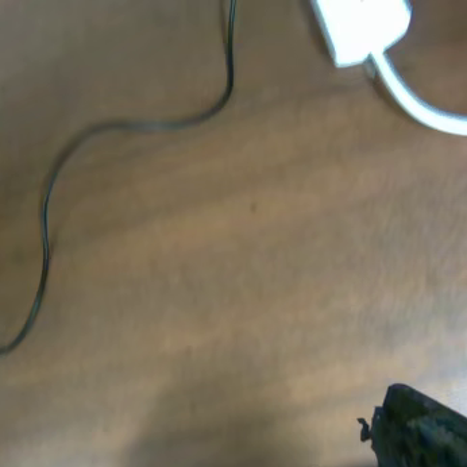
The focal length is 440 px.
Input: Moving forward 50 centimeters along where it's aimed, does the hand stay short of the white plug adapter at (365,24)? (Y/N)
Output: N.
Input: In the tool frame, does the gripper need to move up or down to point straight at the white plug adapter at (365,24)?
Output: Up.
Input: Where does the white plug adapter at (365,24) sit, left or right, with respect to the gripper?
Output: Right.
